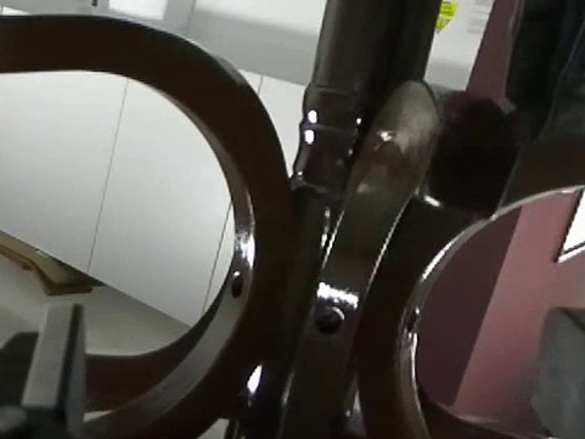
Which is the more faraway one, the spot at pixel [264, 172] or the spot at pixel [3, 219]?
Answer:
spot at pixel [3, 219]
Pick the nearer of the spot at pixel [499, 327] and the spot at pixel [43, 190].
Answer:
spot at pixel [499, 327]
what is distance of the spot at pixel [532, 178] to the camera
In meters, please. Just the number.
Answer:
0.29
